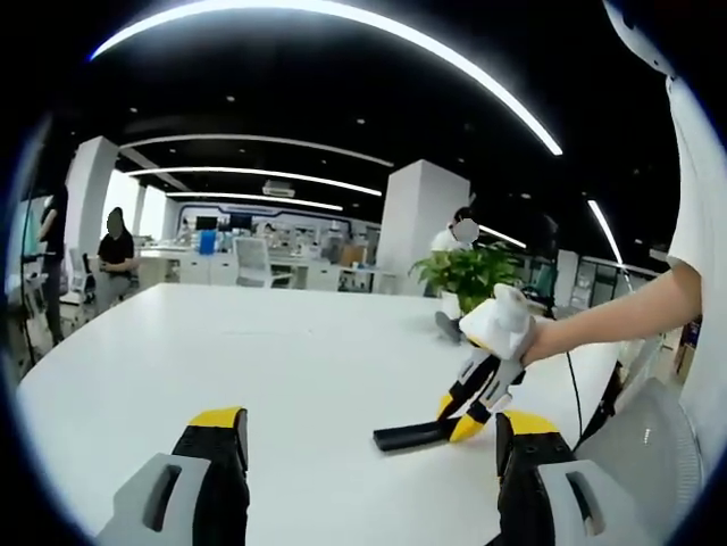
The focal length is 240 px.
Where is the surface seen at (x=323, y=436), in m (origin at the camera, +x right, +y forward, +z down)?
(-0.066, 0.258, 0.180)

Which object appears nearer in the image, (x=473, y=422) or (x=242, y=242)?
(x=473, y=422)

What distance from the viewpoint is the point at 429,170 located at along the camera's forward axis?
2548 millimetres

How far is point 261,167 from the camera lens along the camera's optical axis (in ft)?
10.354

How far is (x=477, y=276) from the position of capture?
690 millimetres

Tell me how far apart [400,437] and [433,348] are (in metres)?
0.377

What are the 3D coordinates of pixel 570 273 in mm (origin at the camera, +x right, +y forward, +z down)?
(4748, 4424, -445)

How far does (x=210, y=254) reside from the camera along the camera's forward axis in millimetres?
2244

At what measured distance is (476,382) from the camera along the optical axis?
0.296 metres

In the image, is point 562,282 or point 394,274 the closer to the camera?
point 394,274

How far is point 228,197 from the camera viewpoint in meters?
3.882

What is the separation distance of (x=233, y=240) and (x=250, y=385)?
177.8 cm

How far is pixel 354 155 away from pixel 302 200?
1882mm

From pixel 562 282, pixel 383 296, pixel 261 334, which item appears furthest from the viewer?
pixel 562 282

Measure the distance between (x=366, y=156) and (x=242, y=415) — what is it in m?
3.305

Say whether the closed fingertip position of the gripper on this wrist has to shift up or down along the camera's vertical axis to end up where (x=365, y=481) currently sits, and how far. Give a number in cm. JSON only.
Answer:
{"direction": "down", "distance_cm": 14.8}

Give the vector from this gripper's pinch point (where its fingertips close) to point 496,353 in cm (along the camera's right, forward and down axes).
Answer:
(13.7, 11.3, 1.8)

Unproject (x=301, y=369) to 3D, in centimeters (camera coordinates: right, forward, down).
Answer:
(-13.8, 41.7, 14.4)

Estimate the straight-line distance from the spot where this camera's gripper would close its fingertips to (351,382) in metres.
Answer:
0.299

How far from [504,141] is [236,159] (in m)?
3.618

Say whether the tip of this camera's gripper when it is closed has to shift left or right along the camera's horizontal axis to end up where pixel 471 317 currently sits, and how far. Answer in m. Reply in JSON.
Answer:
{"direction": "right", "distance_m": 0.116}

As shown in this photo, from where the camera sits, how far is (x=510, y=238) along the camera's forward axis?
3.811m

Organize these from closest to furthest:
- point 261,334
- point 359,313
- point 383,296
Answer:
point 261,334, point 359,313, point 383,296

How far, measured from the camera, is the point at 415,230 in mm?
2616

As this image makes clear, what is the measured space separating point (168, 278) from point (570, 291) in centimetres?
735.6

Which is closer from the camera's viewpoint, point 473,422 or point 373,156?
point 473,422

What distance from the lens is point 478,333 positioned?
0.249m
